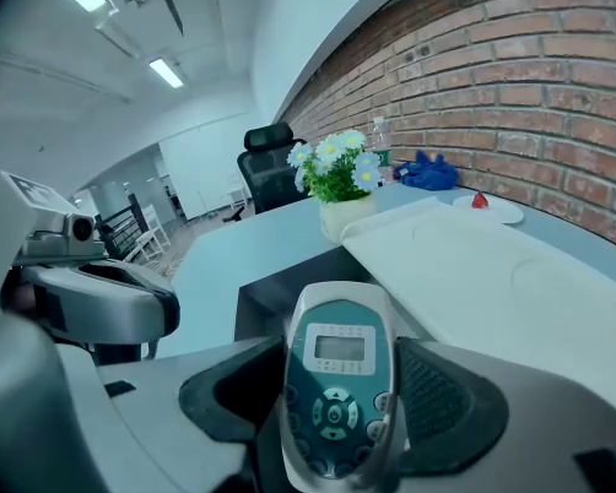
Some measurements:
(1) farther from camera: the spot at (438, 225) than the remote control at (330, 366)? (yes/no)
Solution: Yes
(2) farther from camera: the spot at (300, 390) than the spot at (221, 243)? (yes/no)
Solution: No
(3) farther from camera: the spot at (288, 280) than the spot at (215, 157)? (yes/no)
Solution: No
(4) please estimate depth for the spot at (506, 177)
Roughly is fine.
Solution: Approximately 287 mm
